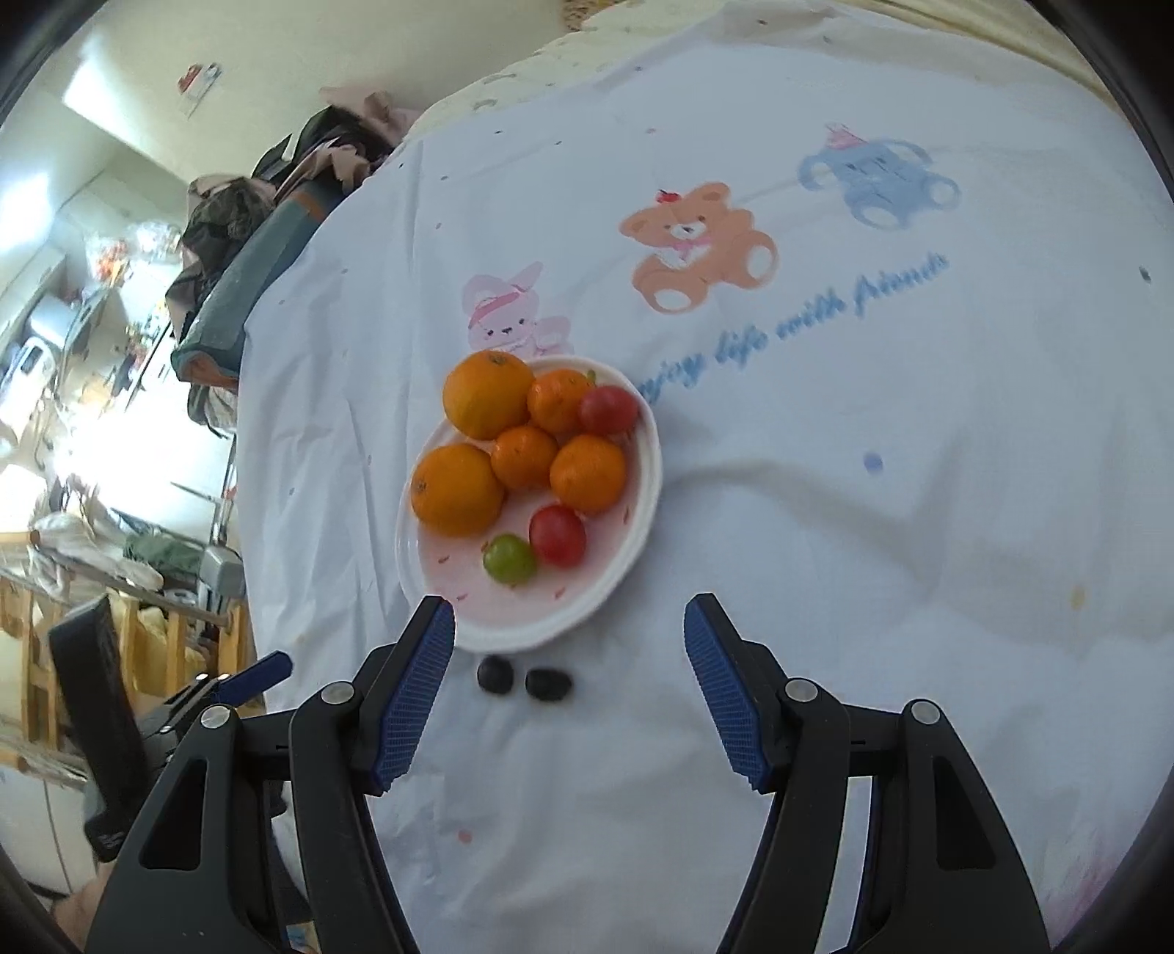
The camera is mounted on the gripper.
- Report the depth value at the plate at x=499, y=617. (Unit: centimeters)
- About 26.1cm.
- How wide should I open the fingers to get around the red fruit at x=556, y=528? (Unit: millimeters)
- About 33mm.
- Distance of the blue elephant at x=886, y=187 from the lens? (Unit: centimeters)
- About 20.7cm.
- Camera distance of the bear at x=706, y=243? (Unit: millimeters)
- About 276mm.
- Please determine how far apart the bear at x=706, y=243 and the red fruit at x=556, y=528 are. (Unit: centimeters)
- About 22.3cm.
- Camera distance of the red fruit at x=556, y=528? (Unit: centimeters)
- About 24.8cm.
